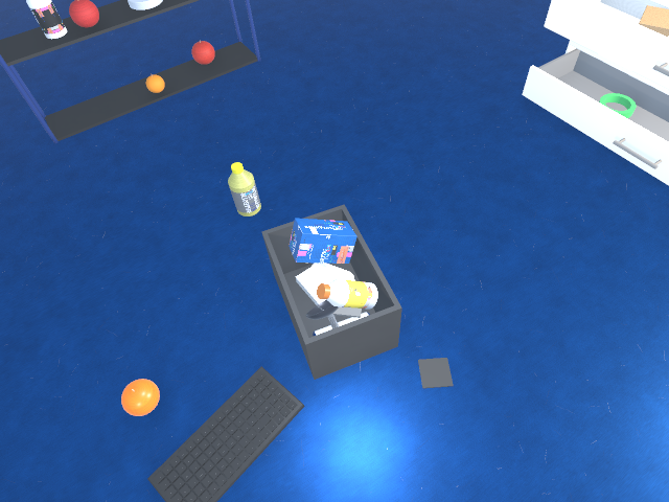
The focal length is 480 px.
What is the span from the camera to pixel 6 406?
103.4 centimetres

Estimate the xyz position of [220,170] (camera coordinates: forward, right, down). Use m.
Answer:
(1.445, -0.348, -0.243)

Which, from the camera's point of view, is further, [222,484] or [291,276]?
[291,276]

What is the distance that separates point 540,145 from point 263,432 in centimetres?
112.3

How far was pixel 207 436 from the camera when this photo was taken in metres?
0.951

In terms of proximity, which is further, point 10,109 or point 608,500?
point 10,109

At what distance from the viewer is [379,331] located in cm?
96.6

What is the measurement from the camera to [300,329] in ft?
2.989

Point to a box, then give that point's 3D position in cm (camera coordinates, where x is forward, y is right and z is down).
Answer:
[322,241], at (99.2, -2.5, -2.1)

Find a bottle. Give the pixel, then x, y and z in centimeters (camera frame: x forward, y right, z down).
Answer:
(348,294), at (92.0, 2.7, 8.4)

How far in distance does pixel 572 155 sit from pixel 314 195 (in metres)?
0.765

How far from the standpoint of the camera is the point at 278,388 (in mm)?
1002

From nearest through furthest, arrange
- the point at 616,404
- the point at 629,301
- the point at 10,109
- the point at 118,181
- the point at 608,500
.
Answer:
1. the point at 608,500
2. the point at 616,404
3. the point at 629,301
4. the point at 118,181
5. the point at 10,109

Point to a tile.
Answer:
[435, 372]

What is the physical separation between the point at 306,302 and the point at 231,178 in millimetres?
386

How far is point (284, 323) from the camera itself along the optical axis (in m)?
1.114

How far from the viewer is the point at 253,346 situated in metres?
1.083

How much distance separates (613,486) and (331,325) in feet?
1.971

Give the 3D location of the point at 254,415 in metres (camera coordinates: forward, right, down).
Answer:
(0.974, -0.164, 0.337)

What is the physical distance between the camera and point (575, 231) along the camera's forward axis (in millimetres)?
1224
